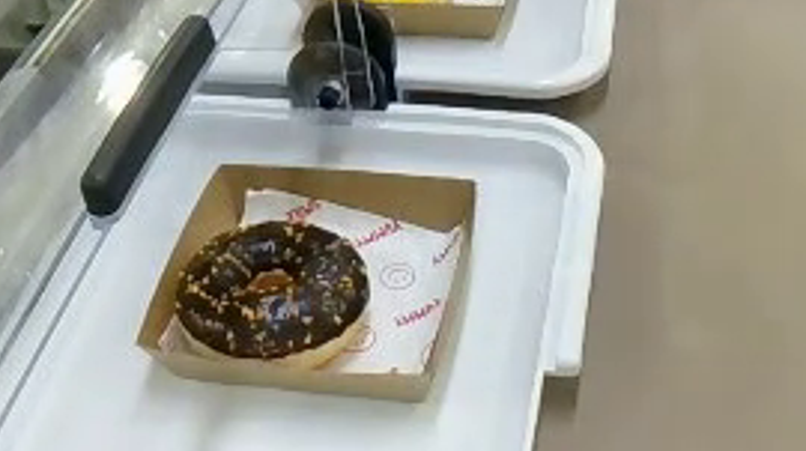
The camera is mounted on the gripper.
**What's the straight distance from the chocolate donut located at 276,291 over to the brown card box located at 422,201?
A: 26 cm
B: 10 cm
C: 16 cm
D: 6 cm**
B: 10 cm

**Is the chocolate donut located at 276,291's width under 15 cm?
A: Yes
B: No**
A: Yes

